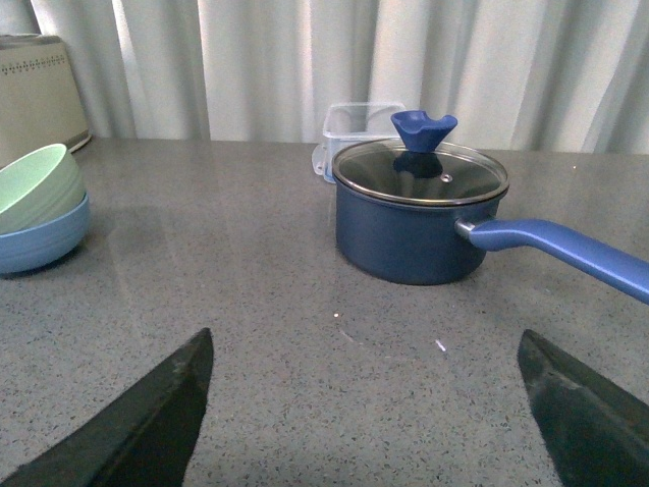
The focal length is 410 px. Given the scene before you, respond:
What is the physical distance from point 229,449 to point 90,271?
0.256 m

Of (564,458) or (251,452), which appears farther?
(251,452)

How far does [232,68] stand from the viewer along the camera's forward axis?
2.358ft

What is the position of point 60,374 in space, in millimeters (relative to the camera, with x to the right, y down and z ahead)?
(-190, 94, 288)

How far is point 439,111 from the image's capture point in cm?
74.4

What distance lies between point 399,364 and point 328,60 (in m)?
0.569

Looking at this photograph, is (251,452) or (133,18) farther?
(133,18)

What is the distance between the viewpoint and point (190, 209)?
0.524 meters

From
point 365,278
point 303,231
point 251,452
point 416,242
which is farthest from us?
point 303,231

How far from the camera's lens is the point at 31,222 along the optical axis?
0.358m

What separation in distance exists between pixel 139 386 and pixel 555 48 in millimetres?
812

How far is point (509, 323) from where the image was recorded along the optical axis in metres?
0.338

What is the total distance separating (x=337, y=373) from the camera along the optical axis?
11.40 inches

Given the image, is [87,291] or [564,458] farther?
[87,291]

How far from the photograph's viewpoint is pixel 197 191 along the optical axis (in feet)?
1.892

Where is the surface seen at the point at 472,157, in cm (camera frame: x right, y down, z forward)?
(15.4, -9.0, 42.3)

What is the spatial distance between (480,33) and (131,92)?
62.4 centimetres

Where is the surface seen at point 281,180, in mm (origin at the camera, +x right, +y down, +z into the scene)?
(-64, -93, 607)

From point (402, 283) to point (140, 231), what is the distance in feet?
1.006

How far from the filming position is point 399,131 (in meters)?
0.380

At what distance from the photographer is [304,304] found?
35.6 centimetres

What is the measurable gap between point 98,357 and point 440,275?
0.293m

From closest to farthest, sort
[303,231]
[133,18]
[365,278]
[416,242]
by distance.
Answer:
[416,242], [365,278], [303,231], [133,18]
